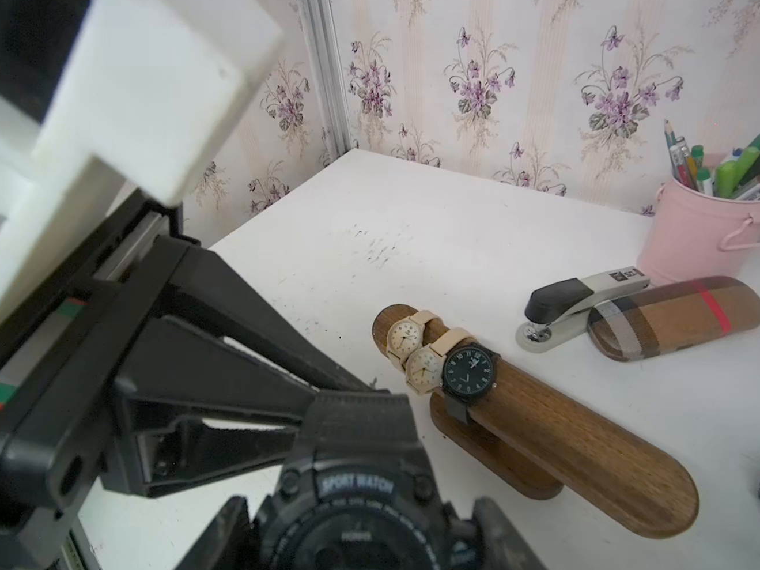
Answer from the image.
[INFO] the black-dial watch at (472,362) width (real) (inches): 1.6
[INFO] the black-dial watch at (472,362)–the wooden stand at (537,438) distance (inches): 2.7
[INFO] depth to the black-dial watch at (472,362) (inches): 12.2
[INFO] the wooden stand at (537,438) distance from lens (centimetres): 27.3
